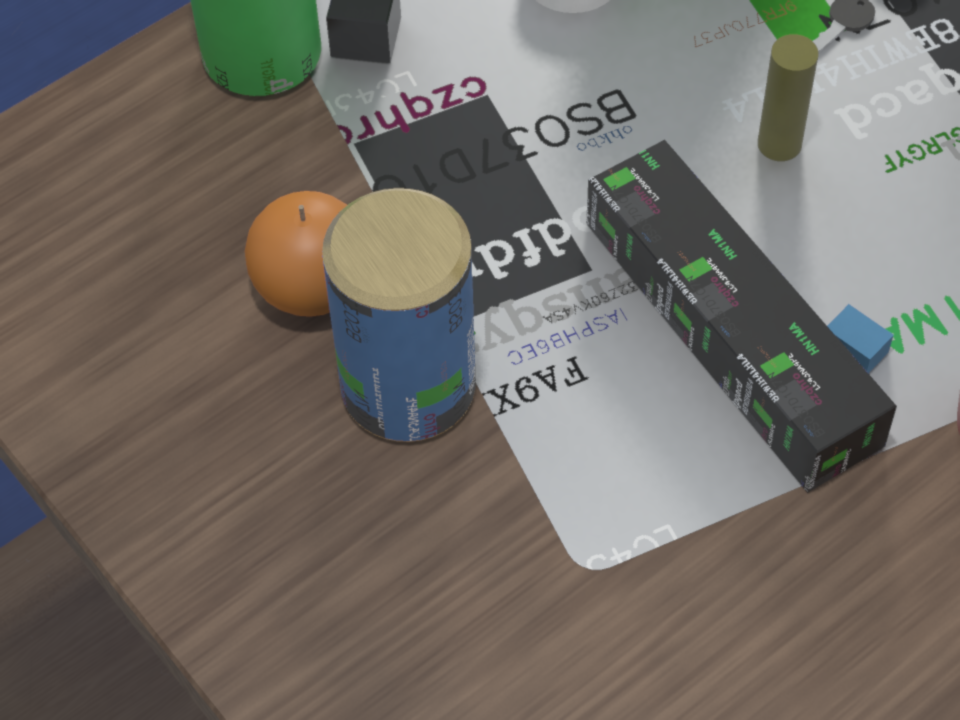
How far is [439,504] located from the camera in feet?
3.267

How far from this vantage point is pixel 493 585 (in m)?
0.972

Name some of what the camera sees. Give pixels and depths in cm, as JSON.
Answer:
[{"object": "box", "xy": [739, 316], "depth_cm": 100.3}, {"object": "can", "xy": [402, 313], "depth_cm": 91.6}]

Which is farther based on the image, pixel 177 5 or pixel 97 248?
pixel 177 5

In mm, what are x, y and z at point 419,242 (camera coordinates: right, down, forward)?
(-27, -52, 928)

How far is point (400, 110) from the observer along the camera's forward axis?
3.689 ft

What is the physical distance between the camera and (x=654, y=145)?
1059 millimetres

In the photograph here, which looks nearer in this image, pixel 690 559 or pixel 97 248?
pixel 690 559

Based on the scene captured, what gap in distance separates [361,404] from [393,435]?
0.079 ft

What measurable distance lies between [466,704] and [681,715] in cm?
9.6

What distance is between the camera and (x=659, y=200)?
3.415ft

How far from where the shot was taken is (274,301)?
102.8 centimetres

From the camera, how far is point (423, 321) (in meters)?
0.925

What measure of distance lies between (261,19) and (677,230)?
0.240m

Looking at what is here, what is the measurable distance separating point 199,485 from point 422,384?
0.404ft

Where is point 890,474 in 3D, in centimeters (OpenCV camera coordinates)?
(19.6, 5.5, 100.1)

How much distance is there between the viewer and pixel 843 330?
1026 millimetres
